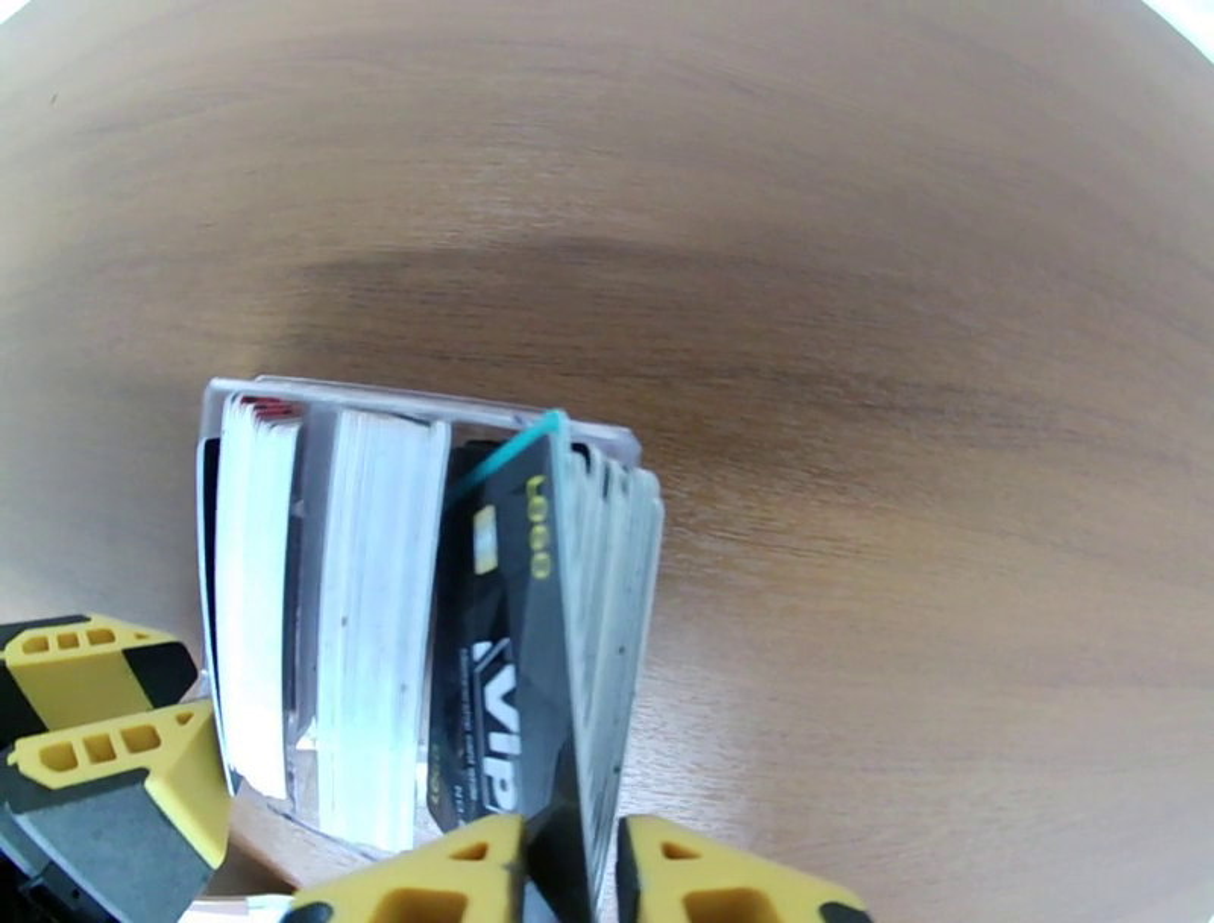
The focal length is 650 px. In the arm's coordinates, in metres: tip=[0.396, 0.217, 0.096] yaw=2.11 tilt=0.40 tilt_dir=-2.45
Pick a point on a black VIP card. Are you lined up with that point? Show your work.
Black VIP card: pixel (503, 683)
Where the gripper would land: (613, 817)
Error right in the picture ≈ -0.017 m
Error up in the picture ≈ 0.021 m
Picture right, in the arm's axes = (cos(yaw), sin(yaw)) = (cos(2.11), sin(2.11)) = (-0.513, 0.858)
Picture up, in the arm's axes = (-sin(yaw), cos(yaw)) = (-0.858, -0.513)
Move = error right · picture right + error up · picture up = -0.017 · (-0.513, 0.858) + 0.021 · (-0.858, -0.513) = (-0.009, -0.025) m
Target = tip + move = (0.396, 0.217) + (-0.009, -0.025) = (0.387, 0.192) m
Distance to move = √((-0.009)² + (-0.025)²) = 0.027 m
Lined up (within 0.02 m)? 0.027 ≥ 0.02, so no
